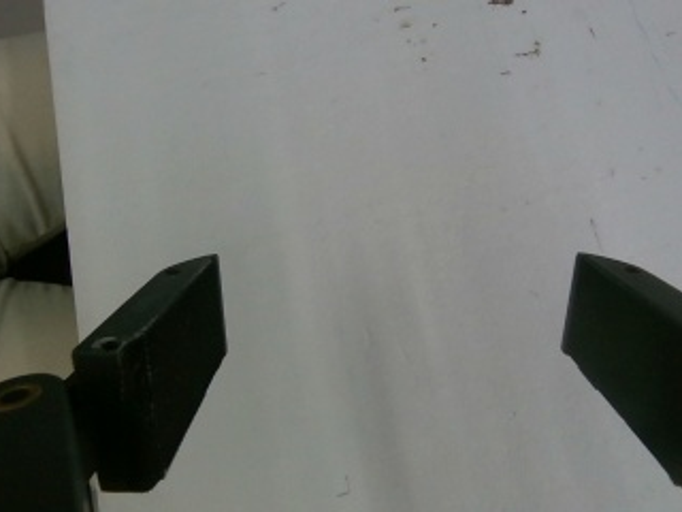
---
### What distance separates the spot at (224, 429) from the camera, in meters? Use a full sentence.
The distance between the lens and the spot at (224, 429) is 0.192 m.

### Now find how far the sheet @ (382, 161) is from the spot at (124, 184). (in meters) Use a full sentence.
Between the spot at (124, 184) and the sheet @ (382, 161), the distance is 0.121 m.

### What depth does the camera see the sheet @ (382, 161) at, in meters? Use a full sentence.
The sheet @ (382, 161) sits 0.215 m from the camera.

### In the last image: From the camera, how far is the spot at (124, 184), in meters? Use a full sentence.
Along the camera's viewing axis, the spot at (124, 184) is 0.218 m out.

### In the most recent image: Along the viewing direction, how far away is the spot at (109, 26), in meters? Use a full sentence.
The spot at (109, 26) is at a depth of 0.238 m.

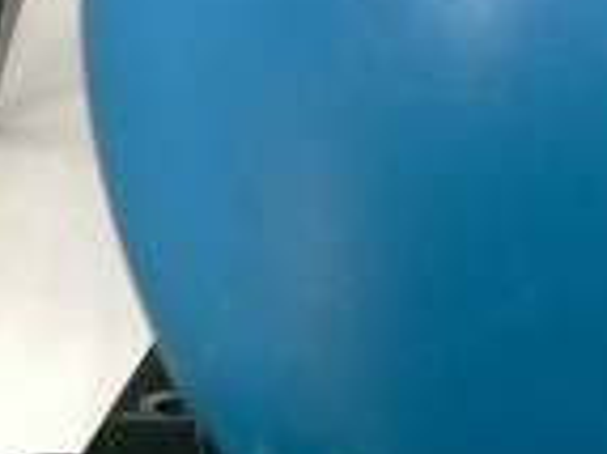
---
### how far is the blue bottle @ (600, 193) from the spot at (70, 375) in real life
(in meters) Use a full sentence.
The direct distance between the spot at (70, 375) and the blue bottle @ (600, 193) works out to 0.282 m.

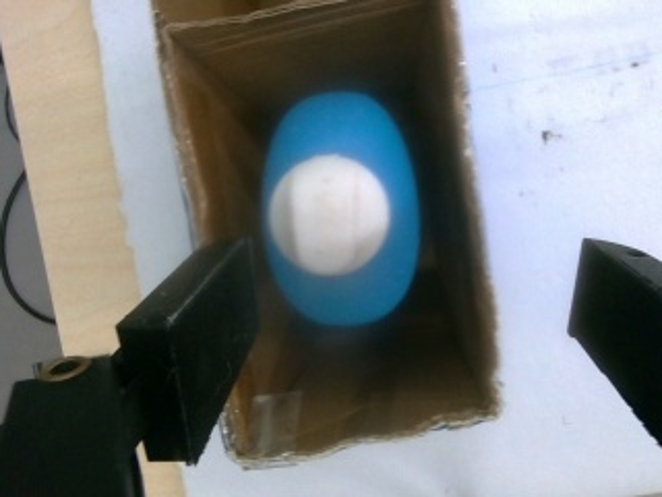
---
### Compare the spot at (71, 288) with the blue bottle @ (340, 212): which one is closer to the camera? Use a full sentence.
Comparing how far the spot at (71, 288) and the blue bottle @ (340, 212) are from the camera, the nearer is the blue bottle @ (340, 212).

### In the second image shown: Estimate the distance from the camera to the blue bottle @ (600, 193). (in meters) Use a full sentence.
The blue bottle @ (600, 193) is at a depth of 0.045 m.

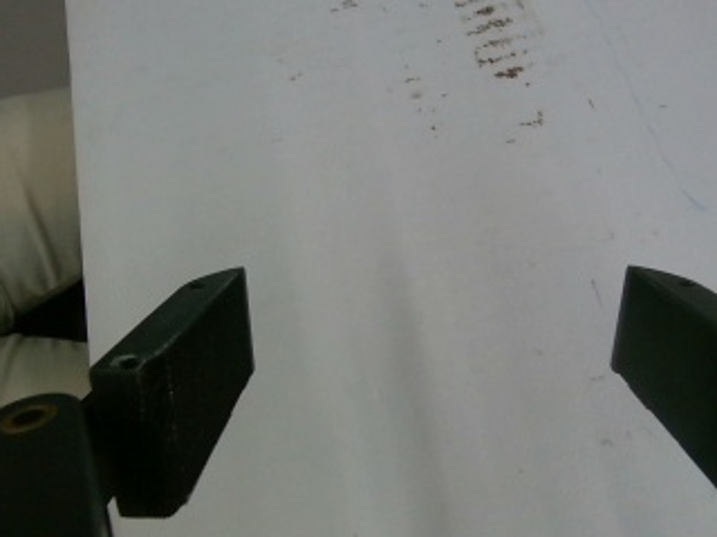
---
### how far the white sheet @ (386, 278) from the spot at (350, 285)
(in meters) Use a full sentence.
The vector from the white sheet @ (386, 278) to the spot at (350, 285) has a length of 0.017 m.

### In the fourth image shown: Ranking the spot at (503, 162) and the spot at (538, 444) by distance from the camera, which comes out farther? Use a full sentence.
In terms of distance to the camera, between the spot at (503, 162) and the spot at (538, 444) the larger belongs to the spot at (503, 162).

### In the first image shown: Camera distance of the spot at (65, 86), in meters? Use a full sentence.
The z-distance from the camera to the spot at (65, 86) is 0.231 m.

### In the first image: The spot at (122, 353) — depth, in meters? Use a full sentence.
The distance between the lens and the spot at (122, 353) is 0.067 m.

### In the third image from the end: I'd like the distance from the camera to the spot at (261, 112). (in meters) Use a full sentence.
Along the camera's viewing axis, the spot at (261, 112) is 0.051 m out.

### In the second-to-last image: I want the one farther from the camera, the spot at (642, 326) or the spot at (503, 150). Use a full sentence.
When the spot at (642, 326) and the spot at (503, 150) are compared by camera distance, the farther is the spot at (503, 150).

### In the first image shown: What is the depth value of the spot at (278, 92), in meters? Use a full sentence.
Relative to the camera, the spot at (278, 92) sits at a depth of 0.225 m.

